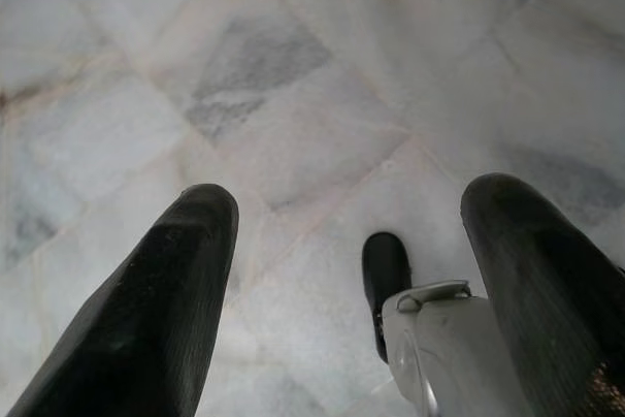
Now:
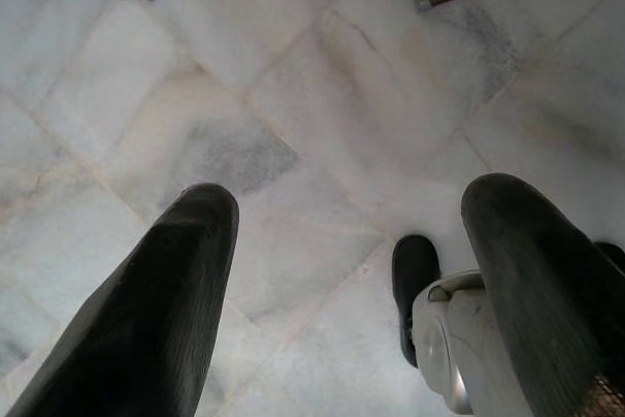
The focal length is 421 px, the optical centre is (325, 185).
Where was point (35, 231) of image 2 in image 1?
[73, 116]
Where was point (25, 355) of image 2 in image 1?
[52, 233]
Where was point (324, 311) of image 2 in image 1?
[345, 203]
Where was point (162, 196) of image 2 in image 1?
[196, 86]
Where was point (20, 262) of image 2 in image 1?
[56, 144]
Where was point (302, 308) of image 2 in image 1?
[324, 199]
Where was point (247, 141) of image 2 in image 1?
[282, 37]
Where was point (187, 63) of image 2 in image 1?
out of view
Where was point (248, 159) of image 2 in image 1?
[281, 54]
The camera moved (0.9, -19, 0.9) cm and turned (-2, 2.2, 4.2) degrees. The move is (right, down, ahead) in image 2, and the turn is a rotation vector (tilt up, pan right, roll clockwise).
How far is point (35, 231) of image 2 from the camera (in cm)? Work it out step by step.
Match in image 1: (73, 116)
Lens distortion: small
With the camera's turn undone = (73, 116) rotated by (2, -2.2, -4.2) degrees = (44, 119)
Parallax in y = 119 − 231 = -112 px
Pixels from centre = 119 − 185 = -66 px
Depth = (focal length × move down − pixels from centre × move ahead) / parallax = (421 × (-19) − (-66) × 0.9) / (-112) = (-7999 − (-59.4)) / (-112) = -7939.6 / (-112) = 70.9 cm
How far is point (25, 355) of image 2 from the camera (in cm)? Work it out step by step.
Match in image 1: (52, 233)
Lens distortion: small
With the camera's turn undone = (52, 233) rotated by (2, -2.2, -4.2) degrees = (34, 240)
Parallax in y = 240 − 355 = -115 px
Pixels from centre = 240 − 185 = 55 px
Depth = (focal length × move down − pixels from centre × move ahead) / parallax = (421 × (-19) − 55 × 0.9) / (-115) = (-7999 − 49.5) / (-115) = -8048.5 / (-115) = 70.0 cm
